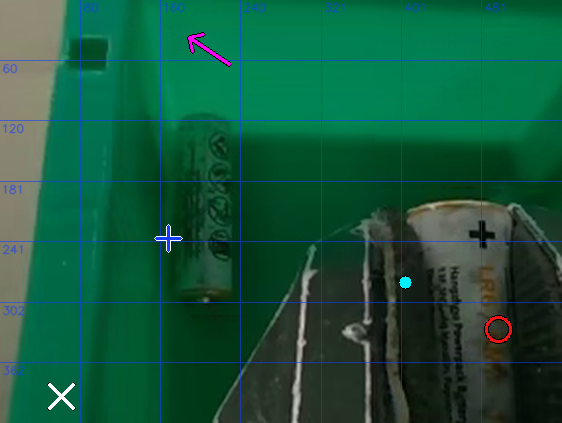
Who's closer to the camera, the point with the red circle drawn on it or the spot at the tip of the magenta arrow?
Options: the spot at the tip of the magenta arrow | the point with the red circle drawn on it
the point with the red circle drawn on it
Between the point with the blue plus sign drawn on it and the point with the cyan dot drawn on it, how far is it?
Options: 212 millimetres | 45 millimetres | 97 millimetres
97 millimetres
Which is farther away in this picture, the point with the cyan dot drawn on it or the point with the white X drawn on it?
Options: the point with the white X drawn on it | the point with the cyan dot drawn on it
the point with the white X drawn on it
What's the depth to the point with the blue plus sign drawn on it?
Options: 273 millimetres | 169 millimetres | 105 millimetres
169 millimetres
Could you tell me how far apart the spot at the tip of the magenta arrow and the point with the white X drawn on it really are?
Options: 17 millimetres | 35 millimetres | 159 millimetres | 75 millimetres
75 millimetres
